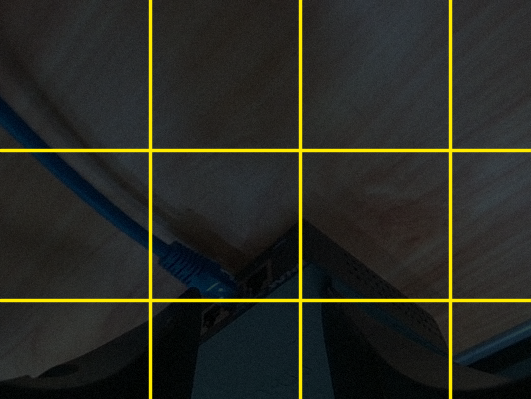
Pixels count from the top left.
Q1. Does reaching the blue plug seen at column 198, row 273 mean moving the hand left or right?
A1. Left for the blue plug seen at column 198, row 273.

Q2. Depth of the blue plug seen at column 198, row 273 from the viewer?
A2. Roughly 15.1 cm from the viewpoint.

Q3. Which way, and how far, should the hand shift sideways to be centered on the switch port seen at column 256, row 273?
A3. Roughly 0.2 cm left for the switch port seen at column 256, row 273.

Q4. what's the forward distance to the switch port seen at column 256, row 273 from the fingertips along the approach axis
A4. Something like 1.3 cm.

